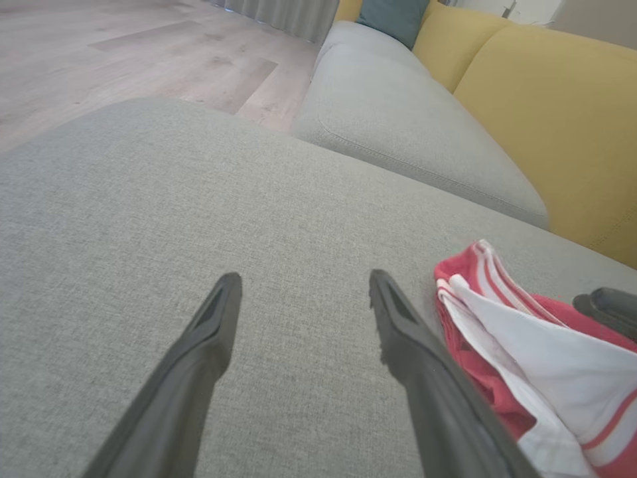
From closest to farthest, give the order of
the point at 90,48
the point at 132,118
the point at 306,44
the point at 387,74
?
the point at 132,118
the point at 387,74
the point at 90,48
the point at 306,44

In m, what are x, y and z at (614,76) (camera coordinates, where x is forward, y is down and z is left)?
(0.731, -0.364, -0.660)

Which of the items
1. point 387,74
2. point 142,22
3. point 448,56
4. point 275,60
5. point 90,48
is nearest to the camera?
point 387,74

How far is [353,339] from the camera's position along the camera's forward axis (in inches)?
8.10

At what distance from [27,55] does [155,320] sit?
5.174 ft

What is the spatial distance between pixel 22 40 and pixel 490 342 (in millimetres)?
1858

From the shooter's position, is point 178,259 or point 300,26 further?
point 300,26

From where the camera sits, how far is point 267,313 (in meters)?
0.199

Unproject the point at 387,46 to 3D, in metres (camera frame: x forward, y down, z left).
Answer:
(1.764, -1.020, -0.366)

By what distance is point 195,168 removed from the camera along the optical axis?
0.955ft

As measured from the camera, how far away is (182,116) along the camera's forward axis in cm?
37.7

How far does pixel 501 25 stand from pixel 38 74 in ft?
5.930

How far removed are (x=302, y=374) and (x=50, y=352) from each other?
0.418ft

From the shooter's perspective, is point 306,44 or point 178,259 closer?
point 178,259

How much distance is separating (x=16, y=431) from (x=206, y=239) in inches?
5.58

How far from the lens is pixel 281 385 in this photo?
0.171 m

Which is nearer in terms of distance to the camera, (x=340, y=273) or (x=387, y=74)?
(x=340, y=273)

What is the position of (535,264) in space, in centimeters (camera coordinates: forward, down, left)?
(35.6, 2.8, -23.4)

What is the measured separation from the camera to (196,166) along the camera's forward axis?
0.294 metres

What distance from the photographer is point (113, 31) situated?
1.628m

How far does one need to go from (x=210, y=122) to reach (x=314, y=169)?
14.1cm

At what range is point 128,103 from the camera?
1.246 feet

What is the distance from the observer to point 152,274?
19.3 cm
